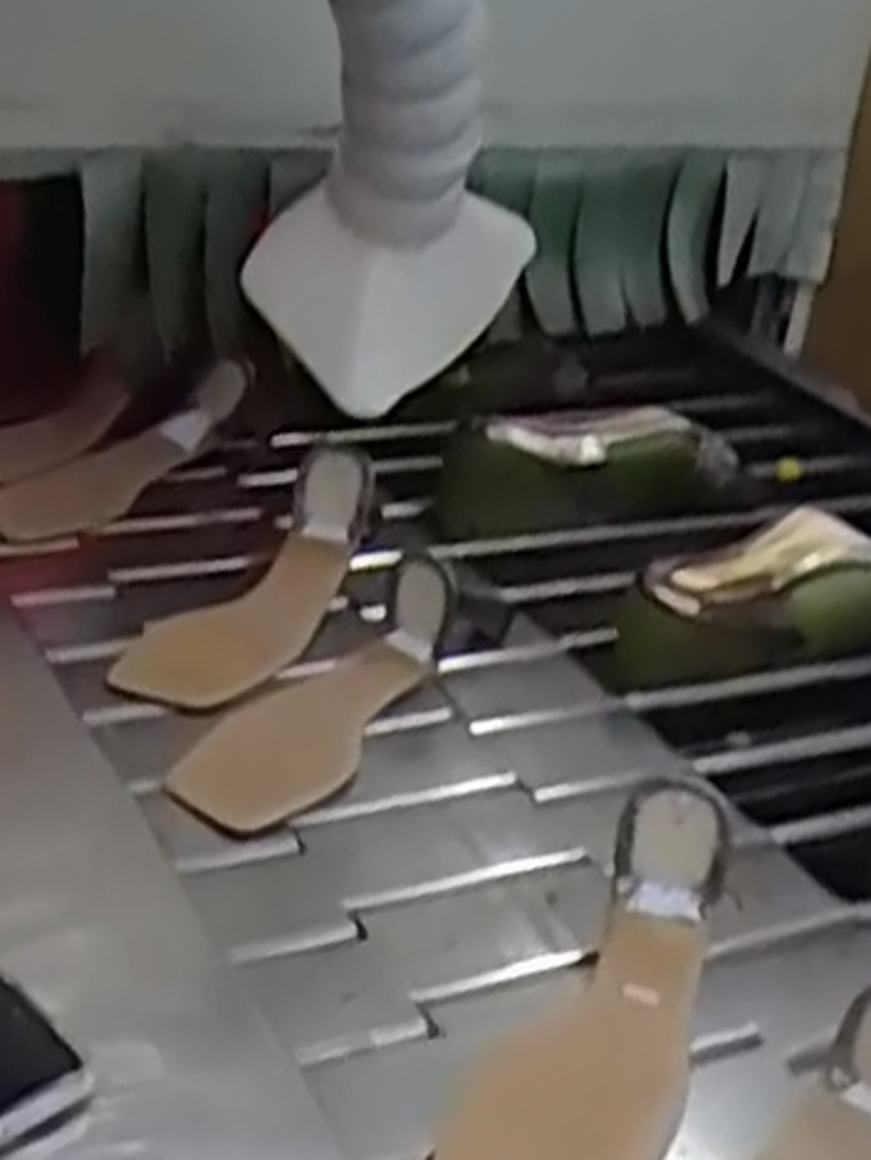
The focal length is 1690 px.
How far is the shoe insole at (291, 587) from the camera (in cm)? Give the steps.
Endpoints: (366, 455), (135, 697)
Real size: about 19.1 cm
Apparent size = sqrt((366 - 135)^2 + (697 - 455)^2) = 335 px
Depth = focal length * real size / apparent size = 1690 * 19.1 / 335 = 96.4 cm
